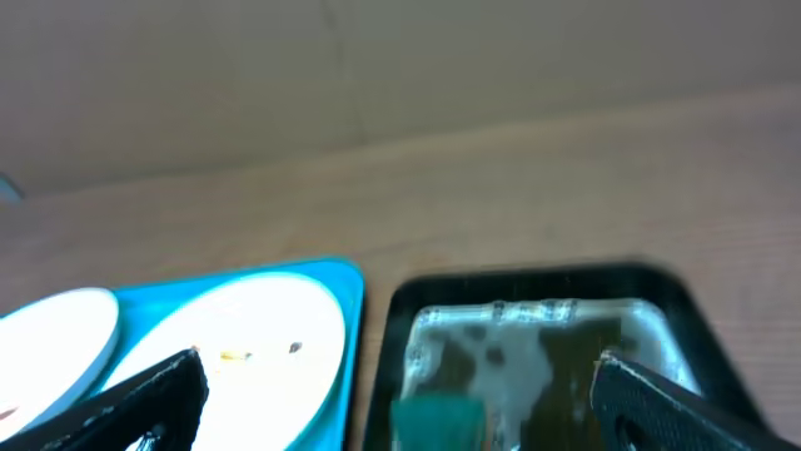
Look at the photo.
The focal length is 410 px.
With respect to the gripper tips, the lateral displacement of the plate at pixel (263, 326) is 0.116 m left.
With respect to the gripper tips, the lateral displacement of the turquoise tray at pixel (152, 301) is 0.254 m left.
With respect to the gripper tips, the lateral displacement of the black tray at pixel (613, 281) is 0.148 m right.
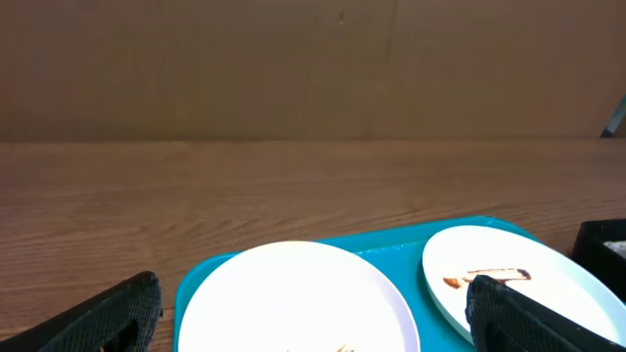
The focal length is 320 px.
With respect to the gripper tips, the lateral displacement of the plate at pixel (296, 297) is 0.015 m left.
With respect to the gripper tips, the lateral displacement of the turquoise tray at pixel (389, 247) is 0.088 m right.
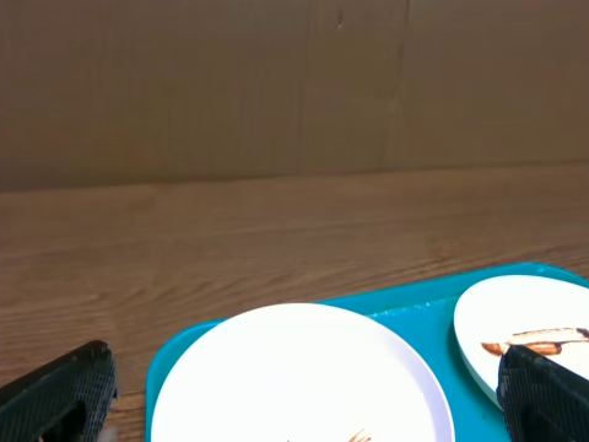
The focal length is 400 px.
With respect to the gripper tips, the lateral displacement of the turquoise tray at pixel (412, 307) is 0.098 m right.
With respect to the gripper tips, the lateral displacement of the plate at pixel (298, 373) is 0.006 m left.
